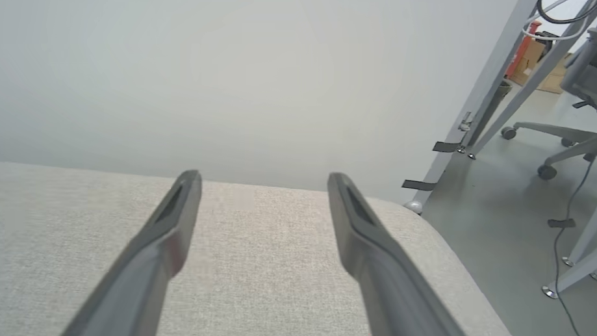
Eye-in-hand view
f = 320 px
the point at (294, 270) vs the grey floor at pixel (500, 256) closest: point at (294, 270)
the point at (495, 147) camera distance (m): 1.842
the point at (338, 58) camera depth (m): 0.471
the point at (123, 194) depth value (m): 0.332
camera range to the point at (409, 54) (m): 0.479
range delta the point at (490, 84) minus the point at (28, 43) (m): 0.130
